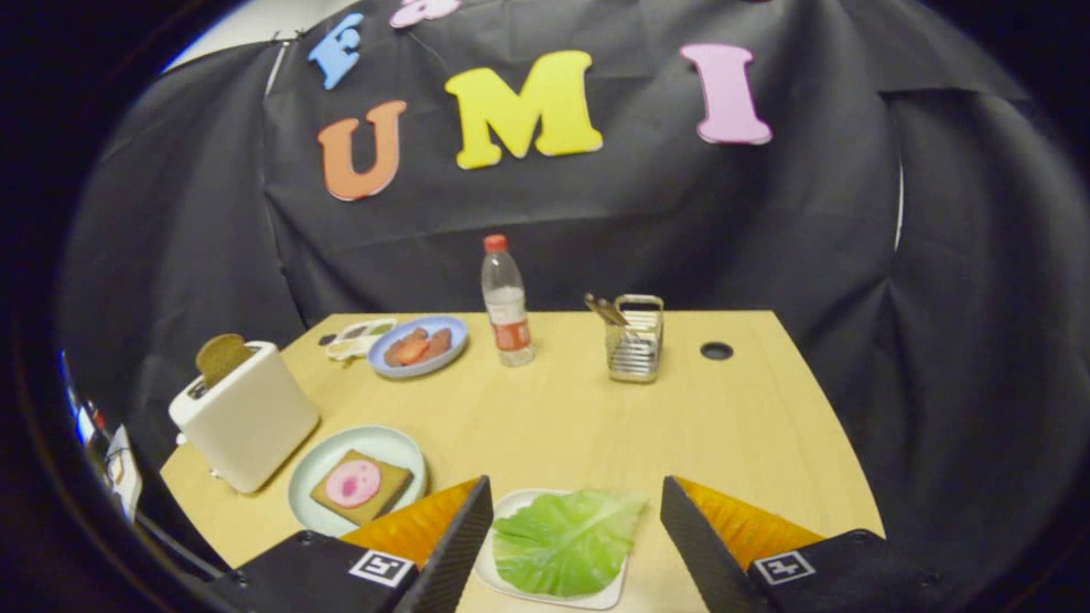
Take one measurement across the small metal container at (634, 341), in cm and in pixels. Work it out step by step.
Real size ≈ 8.2 cm
Opposite edges: (606, 334), (661, 340)
Size in pixels = sqrt((661 - 606)^2 + (340 - 334)^2) = 55 px
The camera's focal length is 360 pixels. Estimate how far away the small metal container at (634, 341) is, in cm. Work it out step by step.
Distance from the camera = focal length * real size / size in pixels = 360 * 8.2 / 55 = 53.7 cm
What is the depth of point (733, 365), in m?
0.512
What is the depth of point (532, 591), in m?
0.207
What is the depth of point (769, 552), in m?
0.072
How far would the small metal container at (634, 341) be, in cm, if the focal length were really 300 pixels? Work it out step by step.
Distance from the camera = focal length * real size / size in pixels = 300 * 8.2 / 55 = 44.7 cm
